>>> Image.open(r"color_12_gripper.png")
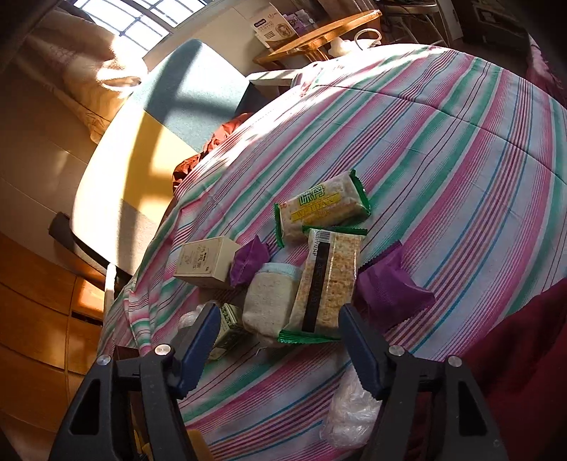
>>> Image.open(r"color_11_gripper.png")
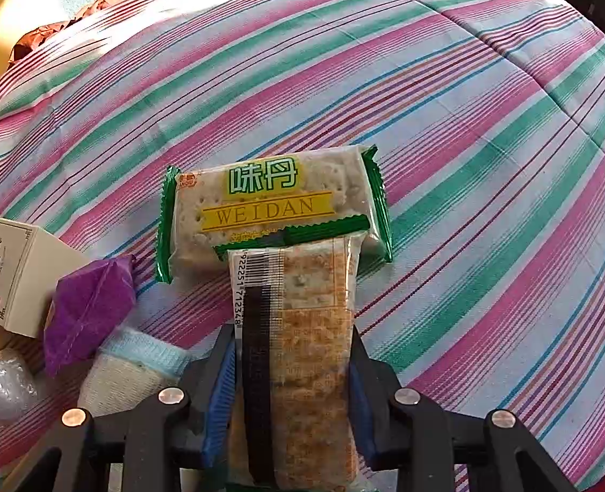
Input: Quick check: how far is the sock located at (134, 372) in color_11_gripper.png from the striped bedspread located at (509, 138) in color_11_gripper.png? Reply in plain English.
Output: approx 225 millimetres
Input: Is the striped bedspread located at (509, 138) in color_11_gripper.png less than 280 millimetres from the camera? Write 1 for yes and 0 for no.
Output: 1
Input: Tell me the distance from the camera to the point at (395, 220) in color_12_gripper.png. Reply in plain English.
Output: Estimated at 184 millimetres.
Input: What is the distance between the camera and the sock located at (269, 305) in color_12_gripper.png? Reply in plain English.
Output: Its depth is about 182 millimetres.
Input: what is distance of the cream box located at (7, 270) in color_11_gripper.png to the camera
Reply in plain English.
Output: 109 millimetres, roughly.
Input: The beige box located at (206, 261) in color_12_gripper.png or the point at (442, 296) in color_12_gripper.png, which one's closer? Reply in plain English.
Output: Should be the point at (442, 296) in color_12_gripper.png.
